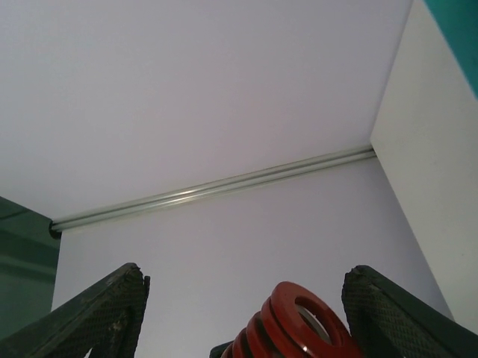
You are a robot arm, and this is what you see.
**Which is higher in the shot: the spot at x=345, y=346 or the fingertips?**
the fingertips

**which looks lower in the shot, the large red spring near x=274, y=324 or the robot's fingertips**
the large red spring near x=274, y=324

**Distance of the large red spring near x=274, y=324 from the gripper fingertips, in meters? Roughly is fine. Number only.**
0.02

